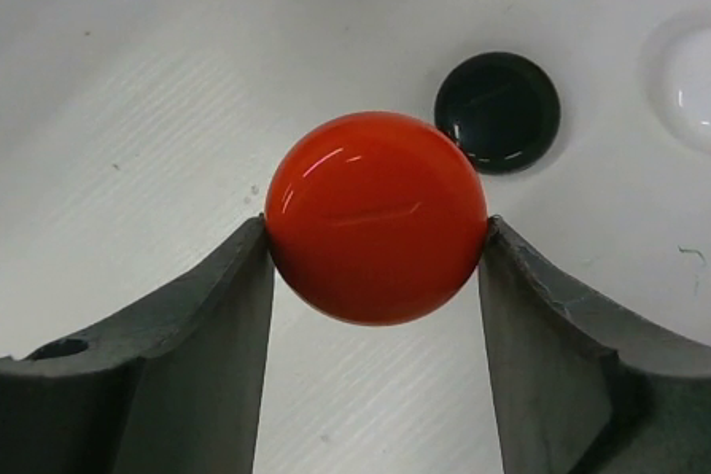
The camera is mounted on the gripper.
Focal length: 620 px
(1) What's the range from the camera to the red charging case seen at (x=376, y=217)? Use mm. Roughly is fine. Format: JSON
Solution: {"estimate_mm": 127}
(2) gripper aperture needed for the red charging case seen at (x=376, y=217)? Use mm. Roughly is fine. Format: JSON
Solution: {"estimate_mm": 46}
